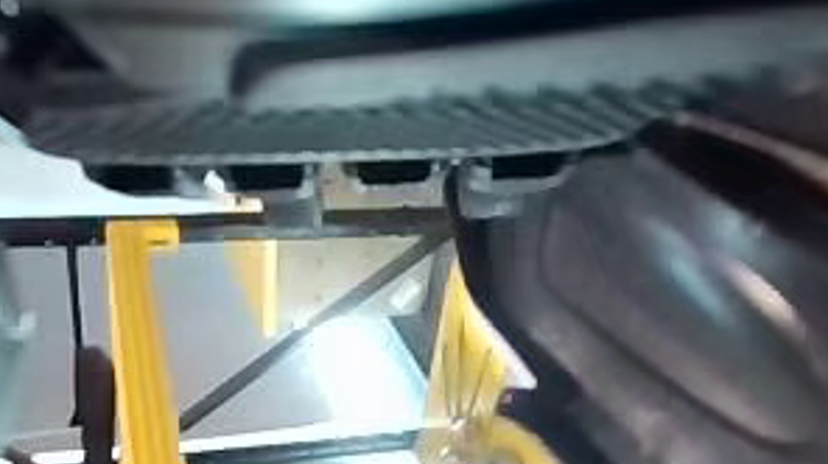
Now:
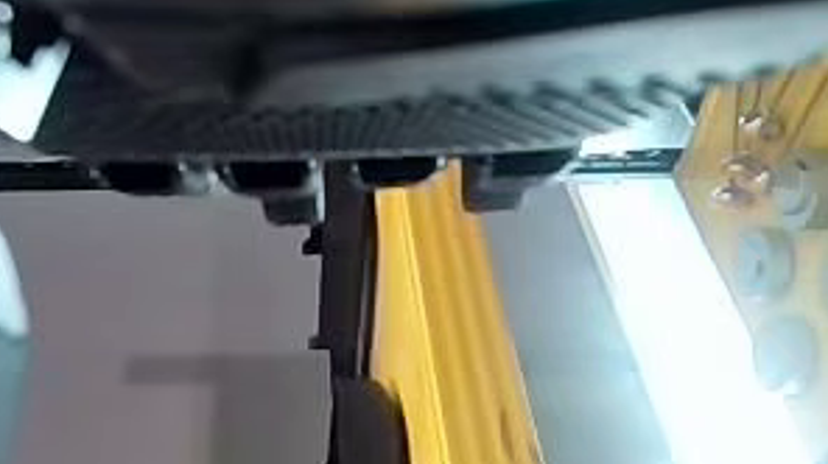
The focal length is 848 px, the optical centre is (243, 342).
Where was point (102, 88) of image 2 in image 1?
on the gripper
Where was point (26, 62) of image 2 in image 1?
on the gripper
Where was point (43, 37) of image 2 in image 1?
on the gripper
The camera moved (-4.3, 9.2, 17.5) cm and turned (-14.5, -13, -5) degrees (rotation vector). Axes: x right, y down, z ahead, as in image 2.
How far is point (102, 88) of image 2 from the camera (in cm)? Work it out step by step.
Match in image 1: it moves with the camera, so can't triangulate
Estimated depth ≈ 6.5 cm
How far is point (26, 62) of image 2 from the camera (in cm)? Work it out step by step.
Match in image 1: it moves with the camera, so can't triangulate
Estimated depth ≈ 6.2 cm
